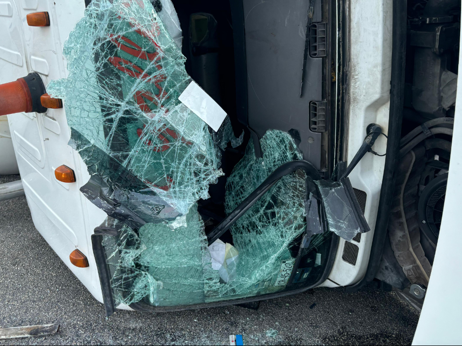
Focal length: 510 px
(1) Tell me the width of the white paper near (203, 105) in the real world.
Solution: Approx. 0.4 ft.
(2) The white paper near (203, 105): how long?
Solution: Approx. 0.8 ft.
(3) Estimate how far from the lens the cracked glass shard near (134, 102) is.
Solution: Approx. 8.2 ft.
